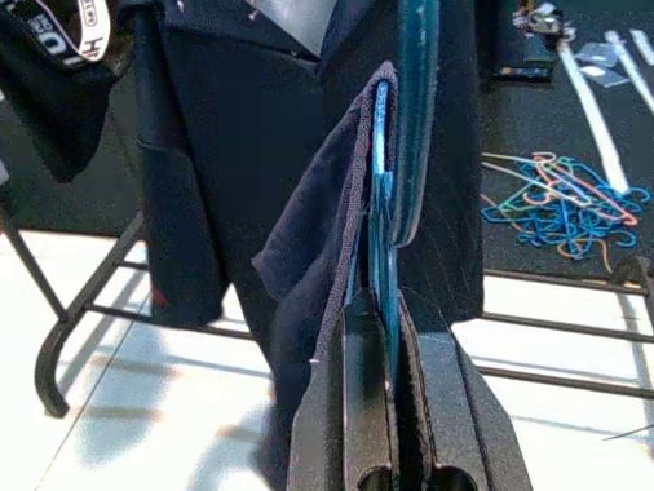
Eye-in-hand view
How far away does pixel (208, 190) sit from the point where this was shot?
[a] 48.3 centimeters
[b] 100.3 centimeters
[a] 48.3 centimeters
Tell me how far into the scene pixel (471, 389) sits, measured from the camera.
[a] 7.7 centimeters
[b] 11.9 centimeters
[a] 7.7 centimeters
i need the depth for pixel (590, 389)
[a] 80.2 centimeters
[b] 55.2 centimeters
[a] 80.2 centimeters
